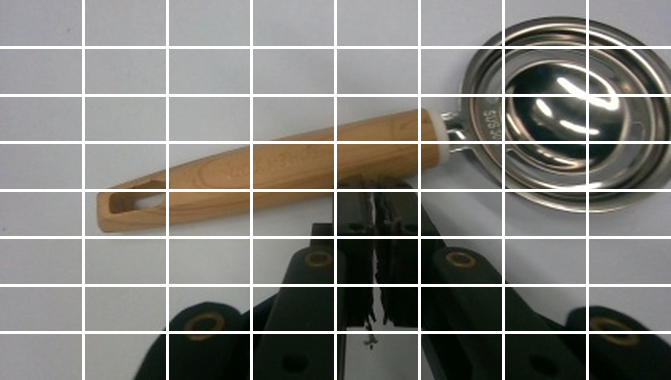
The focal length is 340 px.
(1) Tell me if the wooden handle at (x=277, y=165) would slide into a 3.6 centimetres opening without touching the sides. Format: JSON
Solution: {"result": true}
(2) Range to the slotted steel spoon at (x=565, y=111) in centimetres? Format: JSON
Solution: {"result_cm": 12}
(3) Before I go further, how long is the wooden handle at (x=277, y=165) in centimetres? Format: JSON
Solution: {"result_cm": 12}
